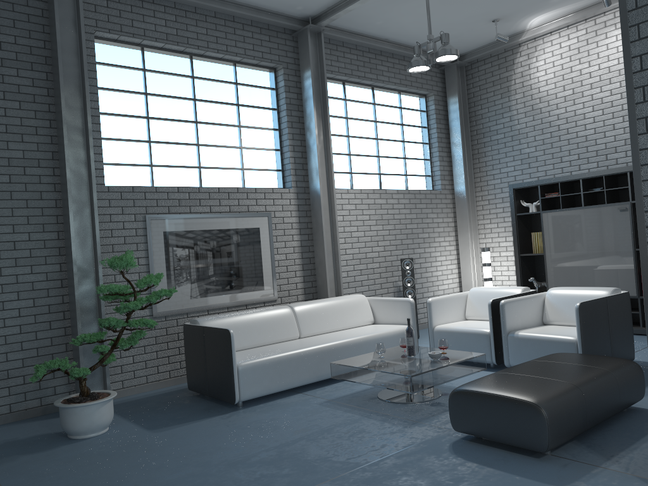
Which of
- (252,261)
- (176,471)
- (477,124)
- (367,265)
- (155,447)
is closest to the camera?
(176,471)

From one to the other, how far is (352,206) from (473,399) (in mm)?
4242

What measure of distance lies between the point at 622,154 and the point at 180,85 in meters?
5.35

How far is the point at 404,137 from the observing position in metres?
8.30

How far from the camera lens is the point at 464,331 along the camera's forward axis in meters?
5.42

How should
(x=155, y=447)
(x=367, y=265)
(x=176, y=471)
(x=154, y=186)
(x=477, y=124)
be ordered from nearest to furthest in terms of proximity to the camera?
(x=176, y=471) → (x=155, y=447) → (x=154, y=186) → (x=367, y=265) → (x=477, y=124)

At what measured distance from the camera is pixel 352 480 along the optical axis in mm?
2995

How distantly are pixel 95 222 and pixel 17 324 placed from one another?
1.07 metres

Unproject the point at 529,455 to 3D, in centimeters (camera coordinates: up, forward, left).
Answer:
(-119, 314, -115)

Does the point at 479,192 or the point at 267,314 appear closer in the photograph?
the point at 267,314

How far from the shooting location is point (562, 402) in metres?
3.12

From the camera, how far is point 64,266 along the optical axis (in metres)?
5.05

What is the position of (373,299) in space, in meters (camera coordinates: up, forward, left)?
(-0.63, 6.34, -0.56)

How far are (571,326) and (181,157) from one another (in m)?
4.26

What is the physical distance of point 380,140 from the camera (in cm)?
801

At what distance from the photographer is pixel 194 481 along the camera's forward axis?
3143 mm

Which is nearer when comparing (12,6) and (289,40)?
(12,6)

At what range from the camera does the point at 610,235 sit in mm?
6524

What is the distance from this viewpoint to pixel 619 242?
6451mm

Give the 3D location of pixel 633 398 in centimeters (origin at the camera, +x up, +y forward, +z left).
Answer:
(-102, 367, -202)

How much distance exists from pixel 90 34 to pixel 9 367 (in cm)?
311

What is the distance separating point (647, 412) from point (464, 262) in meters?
4.81

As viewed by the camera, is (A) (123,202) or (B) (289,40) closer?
(A) (123,202)
